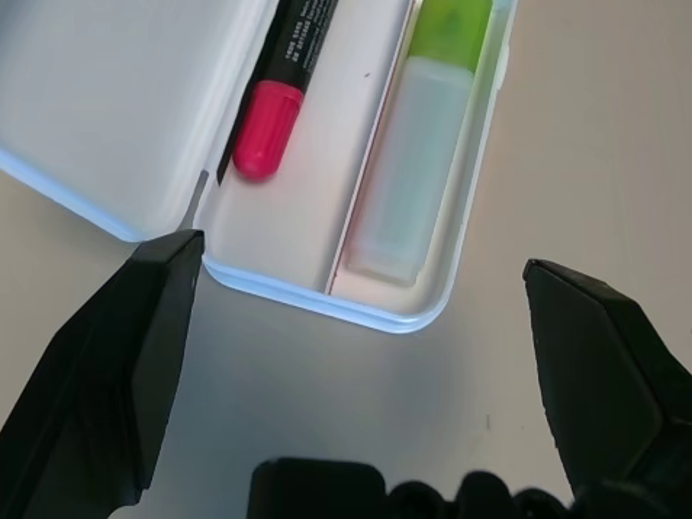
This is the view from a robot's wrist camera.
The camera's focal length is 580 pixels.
The camera sees point (7, 337) at a depth of 18.8 cm.
Point (364, 239) lies at roughly 19.3 cm from the camera.
When point (89, 429) and point (321, 209) are compared by distance to the camera, the closer is point (89, 429).
The straight-line distance between point (321, 209) and point (160, 332) is 11.3 cm.
Looking at point (160, 332) and point (270, 86), the camera sits closer to point (160, 332).
